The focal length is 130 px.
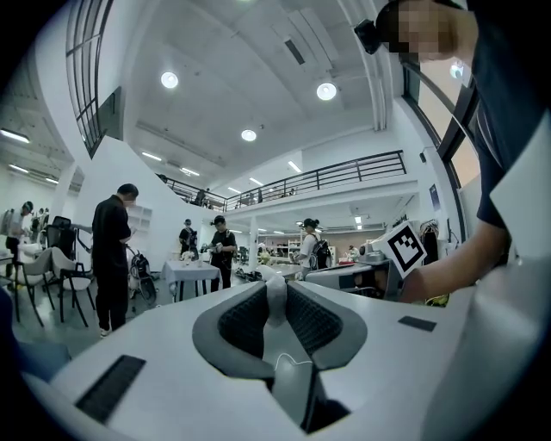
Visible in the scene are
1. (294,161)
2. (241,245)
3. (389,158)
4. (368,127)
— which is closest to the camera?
(389,158)

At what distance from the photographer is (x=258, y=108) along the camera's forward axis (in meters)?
4.74

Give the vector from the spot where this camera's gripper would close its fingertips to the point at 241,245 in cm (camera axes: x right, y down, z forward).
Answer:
(-281.5, 216.5, 1003.5)

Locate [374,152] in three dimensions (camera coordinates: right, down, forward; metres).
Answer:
(3.731, -2.519, 3.926)

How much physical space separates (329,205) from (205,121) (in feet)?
22.88

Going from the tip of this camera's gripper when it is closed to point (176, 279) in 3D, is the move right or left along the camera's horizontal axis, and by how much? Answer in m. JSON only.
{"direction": "left", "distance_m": 1.462}

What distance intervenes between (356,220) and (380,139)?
3770 millimetres

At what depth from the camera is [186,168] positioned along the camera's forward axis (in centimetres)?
849.8

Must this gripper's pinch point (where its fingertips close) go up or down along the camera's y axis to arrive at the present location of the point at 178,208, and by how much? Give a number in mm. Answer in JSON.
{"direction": "up", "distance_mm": 426}

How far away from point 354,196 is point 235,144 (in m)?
6.80

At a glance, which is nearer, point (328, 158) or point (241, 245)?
point (328, 158)

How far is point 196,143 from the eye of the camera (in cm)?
646.6

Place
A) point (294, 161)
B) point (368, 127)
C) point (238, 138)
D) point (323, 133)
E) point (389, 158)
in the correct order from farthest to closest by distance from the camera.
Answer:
1. point (294, 161)
2. point (238, 138)
3. point (323, 133)
4. point (368, 127)
5. point (389, 158)

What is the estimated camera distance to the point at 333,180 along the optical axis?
15.585ft

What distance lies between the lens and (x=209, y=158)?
793.7 centimetres

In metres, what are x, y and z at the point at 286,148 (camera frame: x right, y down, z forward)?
(0.505, -3.589, 6.204)

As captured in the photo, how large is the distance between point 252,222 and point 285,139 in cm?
464.4

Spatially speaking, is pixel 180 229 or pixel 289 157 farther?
pixel 289 157

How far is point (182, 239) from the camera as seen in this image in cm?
413.2

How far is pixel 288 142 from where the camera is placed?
239.62 inches

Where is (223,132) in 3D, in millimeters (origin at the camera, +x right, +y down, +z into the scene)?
(-2824, -4603, 5924)

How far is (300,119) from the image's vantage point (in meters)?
5.20

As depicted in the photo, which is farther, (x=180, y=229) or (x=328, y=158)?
(x=328, y=158)

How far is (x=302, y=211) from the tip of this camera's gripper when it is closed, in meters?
5.47

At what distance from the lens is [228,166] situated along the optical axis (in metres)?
8.64

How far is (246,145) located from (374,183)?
6.74m

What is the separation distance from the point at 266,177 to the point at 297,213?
462.8 cm
